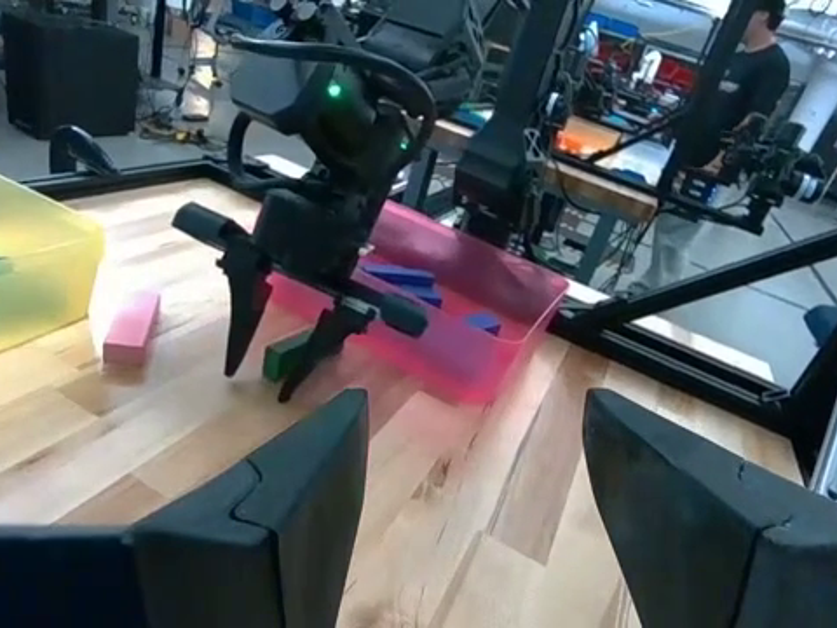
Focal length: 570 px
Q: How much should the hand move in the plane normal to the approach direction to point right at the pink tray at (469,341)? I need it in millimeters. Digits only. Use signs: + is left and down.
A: (-18, +105)
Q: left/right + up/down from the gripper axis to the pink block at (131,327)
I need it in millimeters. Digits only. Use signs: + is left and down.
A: (+219, +83)
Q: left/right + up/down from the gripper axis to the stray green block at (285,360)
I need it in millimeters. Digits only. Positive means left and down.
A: (+116, +110)
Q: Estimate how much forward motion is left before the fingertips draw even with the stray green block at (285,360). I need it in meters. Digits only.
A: 0.273
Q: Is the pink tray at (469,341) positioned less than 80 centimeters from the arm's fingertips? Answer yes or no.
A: yes
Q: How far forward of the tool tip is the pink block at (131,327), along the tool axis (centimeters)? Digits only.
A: 26.8
